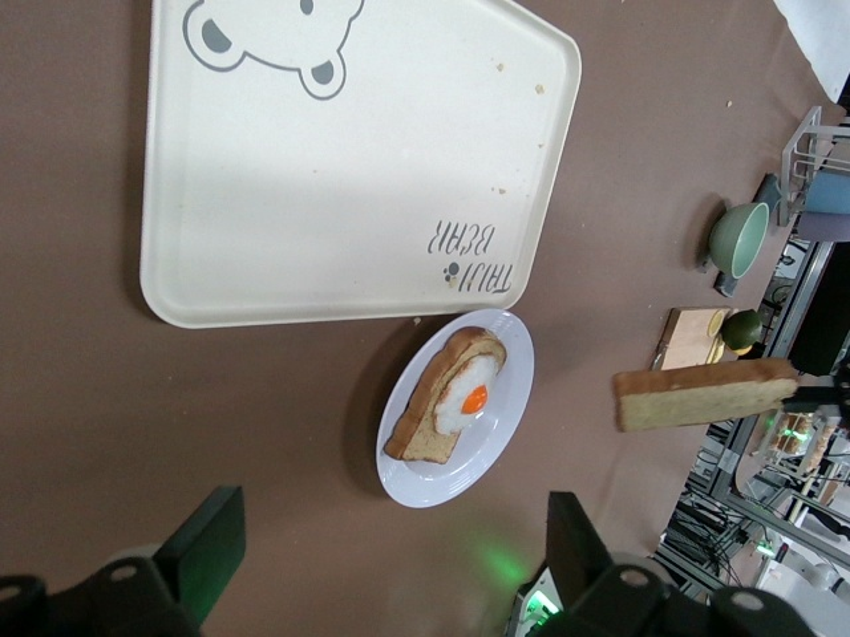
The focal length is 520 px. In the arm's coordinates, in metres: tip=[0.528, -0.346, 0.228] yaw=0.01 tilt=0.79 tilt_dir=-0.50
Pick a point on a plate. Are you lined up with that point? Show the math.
Plate: pixel (468, 471)
Going straight down, the gripper lands at: (172, 314)
Offset right in the picture ≈ 0.254 m
Offset up in the picture ≈ -0.267 m
Picture right, in the arm's axes = (cos(yaw), sin(yaw)) = (cos(0.01), sin(0.01)) = (1.000, 0.010)
Picture up, in the arm's axes = (-sin(yaw), cos(yaw)) = (-0.010, 1.000)
Move = offset right · picture right + offset up · picture up = 0.254 · (1.000, 0.010) + (-0.267) · (-0.010, 1.000) = (0.257, -0.264) m
Goal = tip + move = (0.528, -0.346) + (0.257, -0.264) = (0.785, -0.610) m
Length of the move = √(0.257² + (-0.264)²) = 0.368 m
Lined up (within 0.02 m)? 0.368 ≥ 0.02, so no
